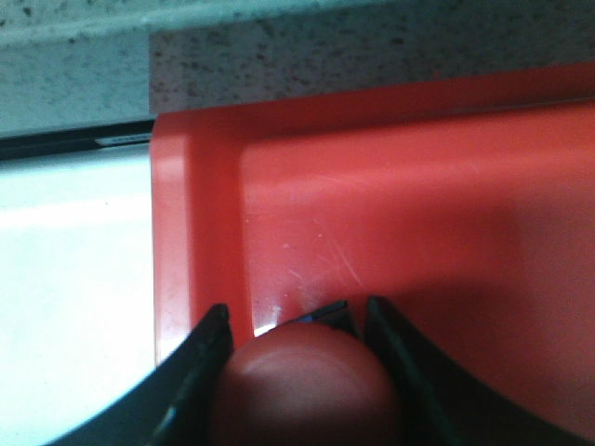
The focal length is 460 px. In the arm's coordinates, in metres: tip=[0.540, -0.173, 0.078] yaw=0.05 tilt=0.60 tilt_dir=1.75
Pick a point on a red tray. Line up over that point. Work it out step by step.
Red tray: pixel (298, 204)
Going straight down, the gripper lands at: (306, 337)
Offset right in the image ~ -0.006 m
Offset up in the image ~ 0.048 m
Image right, in the arm's axes = (cos(yaw), sin(yaw)) = (cos(0.05), sin(0.05)) = (0.999, 0.050)
Image up, in the arm's axes = (-sin(yaw), cos(yaw)) = (-0.050, 0.999)
Move = offset right * image right + offset up * image up = -0.006 * (0.999, 0.050) + 0.048 * (-0.050, 0.999) = (-0.008, 0.048) m
Target = tip + move = (0.540, -0.173) + (-0.008, 0.048) = (0.532, -0.125) m
Distance to move = sqrt((-0.008)**2 + 0.048**2) = 0.049 m
Lined up before the move (within 0.02 m)? 0.049 >= 0.02, so no
